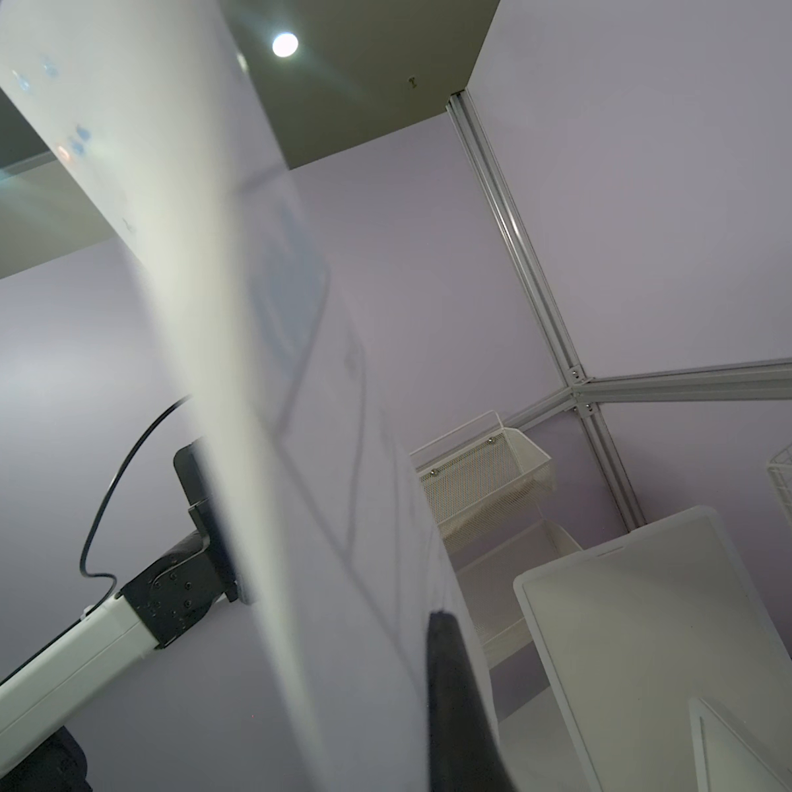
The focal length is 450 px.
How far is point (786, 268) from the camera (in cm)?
41.8
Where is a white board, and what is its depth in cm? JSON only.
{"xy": [649, 622], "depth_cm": 46.7}
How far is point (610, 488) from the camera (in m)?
0.827
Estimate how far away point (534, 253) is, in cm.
80.1
